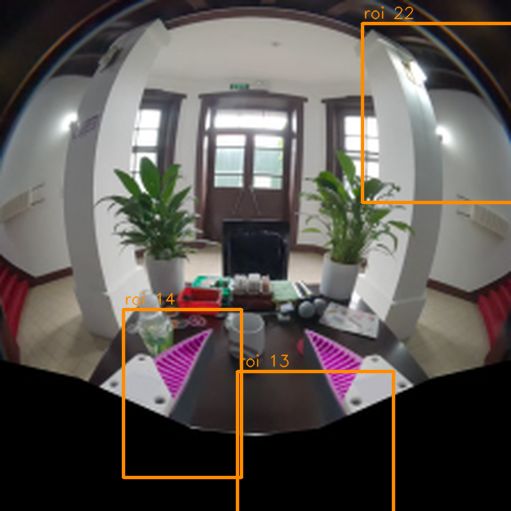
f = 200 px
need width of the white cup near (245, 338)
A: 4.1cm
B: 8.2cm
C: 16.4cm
B

